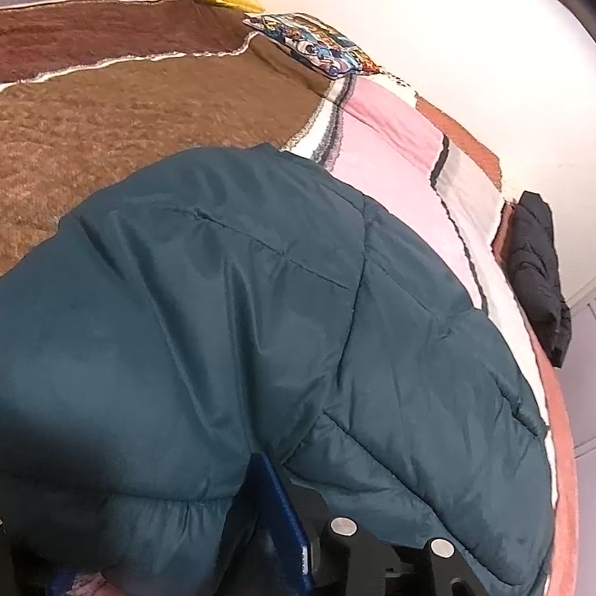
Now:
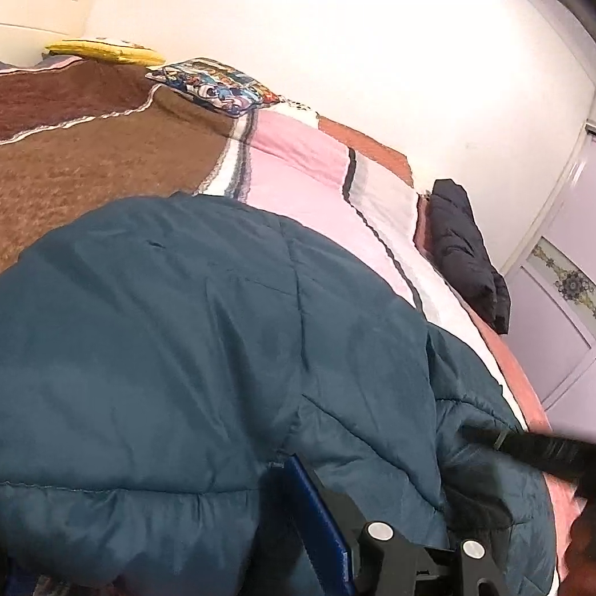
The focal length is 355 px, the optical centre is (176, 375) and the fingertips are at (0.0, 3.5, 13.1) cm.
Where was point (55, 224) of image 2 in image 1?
[130, 157]
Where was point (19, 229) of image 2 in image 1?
[92, 158]
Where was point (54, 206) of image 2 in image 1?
[132, 138]
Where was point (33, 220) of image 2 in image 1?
[108, 150]
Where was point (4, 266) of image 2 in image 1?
[71, 195]
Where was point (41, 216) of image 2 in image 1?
[117, 147]
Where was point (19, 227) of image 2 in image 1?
[92, 155]
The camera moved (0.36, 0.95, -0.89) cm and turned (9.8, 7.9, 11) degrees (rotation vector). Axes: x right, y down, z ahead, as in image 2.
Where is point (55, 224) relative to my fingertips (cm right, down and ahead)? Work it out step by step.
Same point in image 1: (130, 157)
Lens distortion: too large to triangulate
Estimated depth: about 26.7 cm
Right of the camera: about -10.2 cm
Down from the camera: about -12.8 cm
Offset = (right, down, depth) - fingertips = (-10.2, -12.8, 26.7) - (0.0, 3.5, 13.1) = (-10.2, -16.3, 13.6) cm
Would the fingertips close on that exact spot? no
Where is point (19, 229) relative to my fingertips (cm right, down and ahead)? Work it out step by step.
Same point in image 1: (92, 158)
Lens distortion: too large to triangulate
Estimated depth: about 24.7 cm
Right of the camera: about -12.6 cm
Down from the camera: about -11.7 cm
Offset = (right, down, depth) - fingertips = (-12.6, -11.7, 24.7) - (0.0, 3.5, 13.1) = (-12.6, -15.2, 11.6) cm
Would the fingertips close on that exact spot? no
